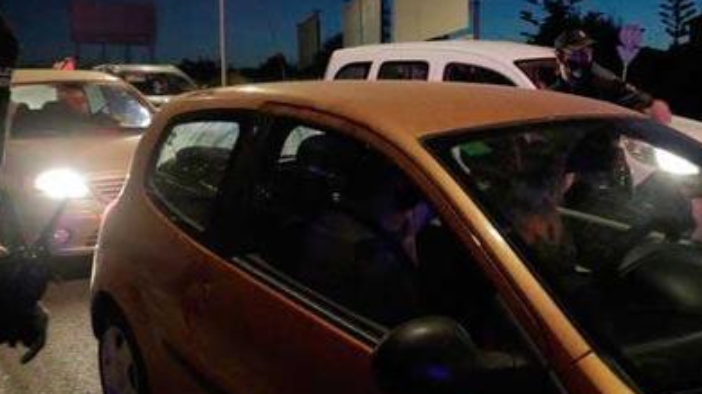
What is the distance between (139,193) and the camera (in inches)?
123

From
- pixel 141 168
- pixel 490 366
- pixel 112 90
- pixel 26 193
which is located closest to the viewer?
pixel 490 366

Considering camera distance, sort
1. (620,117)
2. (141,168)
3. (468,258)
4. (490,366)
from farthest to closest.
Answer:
(141,168) → (620,117) → (468,258) → (490,366)

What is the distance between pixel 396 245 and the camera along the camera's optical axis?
2.23 metres

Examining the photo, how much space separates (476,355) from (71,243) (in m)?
4.64

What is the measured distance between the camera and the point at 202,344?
2497 millimetres

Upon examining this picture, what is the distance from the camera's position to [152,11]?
2717 inches

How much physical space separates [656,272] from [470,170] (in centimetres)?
61

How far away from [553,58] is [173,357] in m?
5.43

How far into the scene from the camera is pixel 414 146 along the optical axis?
192 cm

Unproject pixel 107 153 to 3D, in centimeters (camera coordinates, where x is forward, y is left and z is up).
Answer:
(585, 203, 37)

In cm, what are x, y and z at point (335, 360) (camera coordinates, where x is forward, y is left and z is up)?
(193, 4, -44)

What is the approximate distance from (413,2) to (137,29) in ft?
186

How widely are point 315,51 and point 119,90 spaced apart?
844 inches

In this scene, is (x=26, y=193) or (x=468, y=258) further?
(x=26, y=193)

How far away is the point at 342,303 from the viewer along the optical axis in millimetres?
2096

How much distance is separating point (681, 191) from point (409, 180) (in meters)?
1.33

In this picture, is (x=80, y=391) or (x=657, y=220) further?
(x=80, y=391)

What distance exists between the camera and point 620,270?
2.12m

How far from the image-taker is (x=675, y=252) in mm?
2121

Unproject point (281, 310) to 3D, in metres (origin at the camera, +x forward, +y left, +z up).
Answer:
(2.14, 0.21, -0.33)

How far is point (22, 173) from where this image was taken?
547 centimetres

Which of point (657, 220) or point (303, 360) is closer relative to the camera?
point (303, 360)
